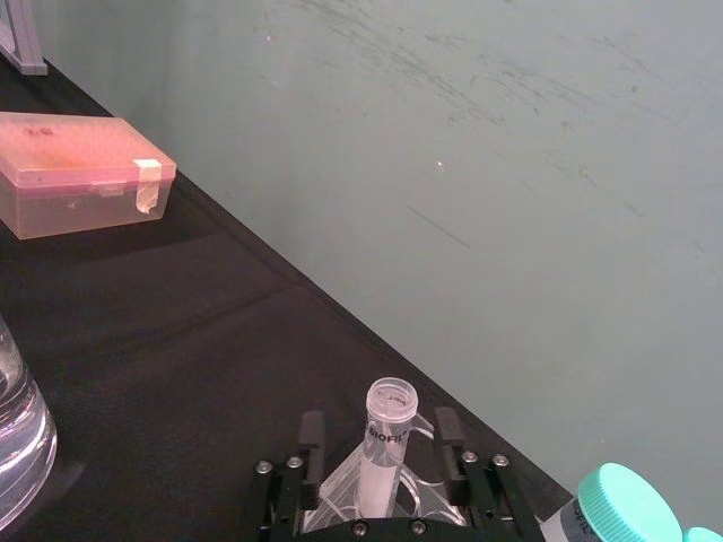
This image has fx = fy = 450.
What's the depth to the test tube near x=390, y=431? 16.4 centimeters
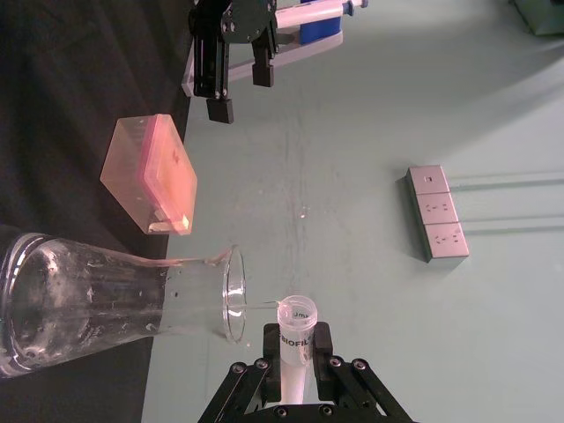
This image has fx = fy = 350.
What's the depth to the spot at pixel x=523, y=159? 93.5 centimeters
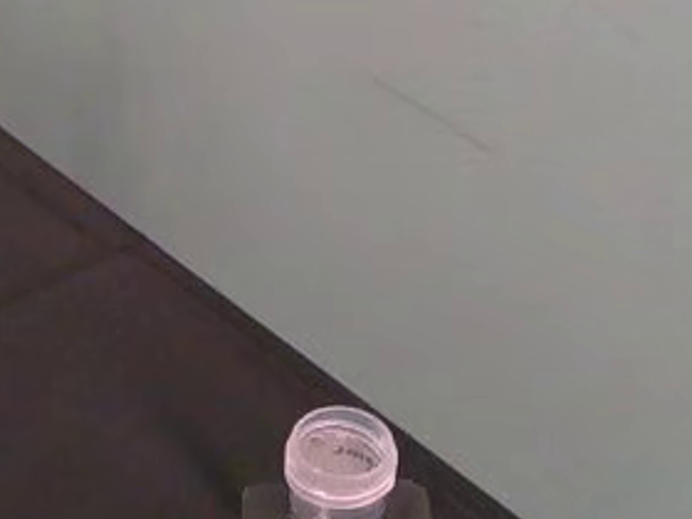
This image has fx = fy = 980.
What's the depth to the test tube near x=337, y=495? 14.9 centimeters
